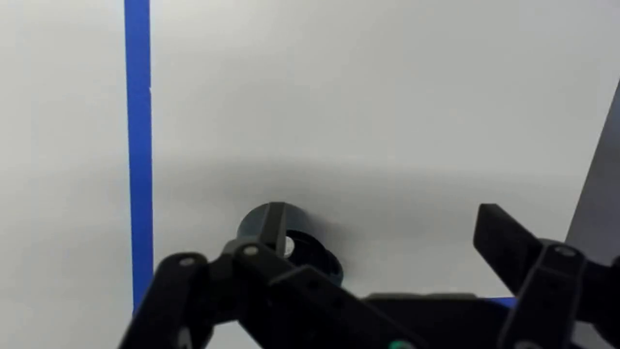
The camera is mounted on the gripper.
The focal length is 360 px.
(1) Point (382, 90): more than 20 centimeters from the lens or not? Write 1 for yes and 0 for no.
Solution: 1
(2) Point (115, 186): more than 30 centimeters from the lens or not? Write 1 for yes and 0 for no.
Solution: 1
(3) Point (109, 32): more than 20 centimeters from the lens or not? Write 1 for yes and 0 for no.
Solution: 1
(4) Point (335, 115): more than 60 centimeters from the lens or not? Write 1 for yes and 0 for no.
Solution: 0
